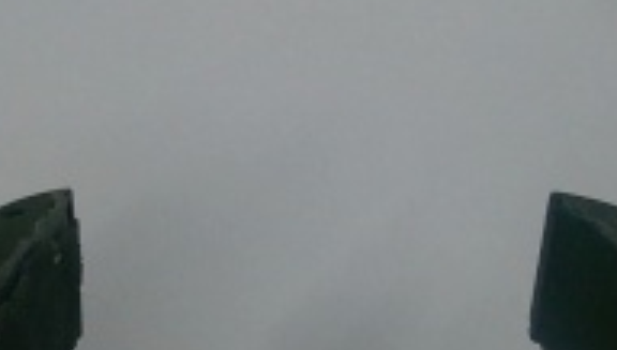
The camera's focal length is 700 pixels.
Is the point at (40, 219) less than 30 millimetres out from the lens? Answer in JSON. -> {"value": false}
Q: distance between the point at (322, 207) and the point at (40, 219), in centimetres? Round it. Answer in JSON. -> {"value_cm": 12}
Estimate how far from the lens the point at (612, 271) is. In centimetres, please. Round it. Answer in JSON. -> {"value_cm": 9}
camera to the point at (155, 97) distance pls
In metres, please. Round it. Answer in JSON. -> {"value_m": 0.22}
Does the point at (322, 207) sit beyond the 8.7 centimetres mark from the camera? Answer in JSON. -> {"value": true}
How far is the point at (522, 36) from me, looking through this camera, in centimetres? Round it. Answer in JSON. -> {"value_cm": 26}
